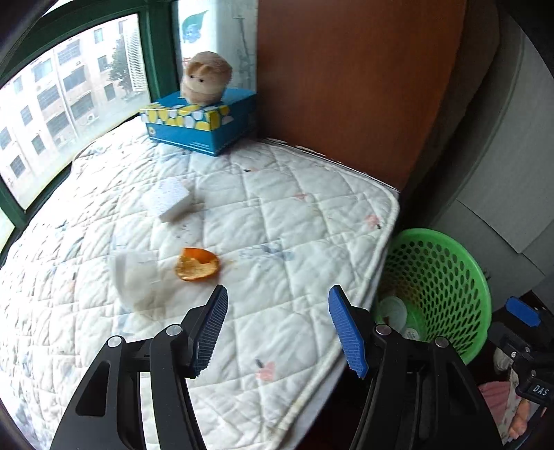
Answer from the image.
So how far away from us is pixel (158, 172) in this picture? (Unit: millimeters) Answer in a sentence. Pixel (158, 172) sits 333 mm from the camera.
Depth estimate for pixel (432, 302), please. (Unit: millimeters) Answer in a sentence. The distance from the camera to pixel (432, 302) is 402 mm.
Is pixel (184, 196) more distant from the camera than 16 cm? Yep
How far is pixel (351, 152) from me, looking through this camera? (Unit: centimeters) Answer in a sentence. Along the camera's viewing axis, pixel (351, 152) is 32.6 cm out.
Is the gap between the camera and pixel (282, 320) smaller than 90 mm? Nope
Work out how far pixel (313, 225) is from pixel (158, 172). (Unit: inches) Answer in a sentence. The distance from pixel (313, 225) to pixel (158, 172) is 11.4 in.
